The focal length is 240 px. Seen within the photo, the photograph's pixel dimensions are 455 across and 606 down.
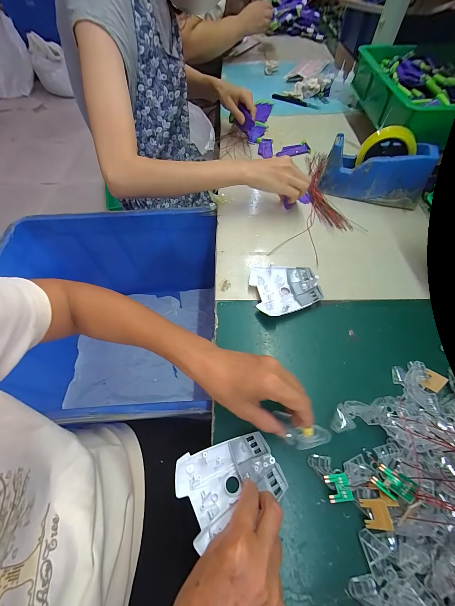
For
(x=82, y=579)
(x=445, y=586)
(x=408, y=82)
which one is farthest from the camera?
(x=408, y=82)

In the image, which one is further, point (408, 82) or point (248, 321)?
point (408, 82)

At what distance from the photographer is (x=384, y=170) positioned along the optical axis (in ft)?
1.496

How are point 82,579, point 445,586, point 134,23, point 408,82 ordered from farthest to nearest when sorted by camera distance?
point 408,82, point 134,23, point 82,579, point 445,586

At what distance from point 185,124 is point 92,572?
0.843 metres

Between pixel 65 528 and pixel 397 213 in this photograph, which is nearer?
pixel 65 528

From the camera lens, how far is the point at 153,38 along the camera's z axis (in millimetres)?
449

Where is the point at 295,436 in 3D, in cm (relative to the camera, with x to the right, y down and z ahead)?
(8.0, 15.6, 26.6)

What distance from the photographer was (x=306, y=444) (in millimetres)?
262

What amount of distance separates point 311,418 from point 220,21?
1244mm

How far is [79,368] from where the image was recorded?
0.743m

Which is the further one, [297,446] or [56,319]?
[56,319]

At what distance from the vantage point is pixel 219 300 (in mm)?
398

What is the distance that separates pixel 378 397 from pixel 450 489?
4.09 inches

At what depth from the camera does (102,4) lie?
36.3 cm

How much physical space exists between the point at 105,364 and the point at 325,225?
28.91 inches

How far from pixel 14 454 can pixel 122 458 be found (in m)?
0.172

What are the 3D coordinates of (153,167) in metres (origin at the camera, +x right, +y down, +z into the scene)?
(-0.128, -0.235, 0.423)

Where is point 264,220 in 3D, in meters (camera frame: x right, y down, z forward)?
(0.080, -0.171, 0.496)

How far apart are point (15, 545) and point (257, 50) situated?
1.554 metres

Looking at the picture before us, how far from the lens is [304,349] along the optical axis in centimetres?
35.2

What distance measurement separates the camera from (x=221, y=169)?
42.7cm

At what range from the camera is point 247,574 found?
167 millimetres
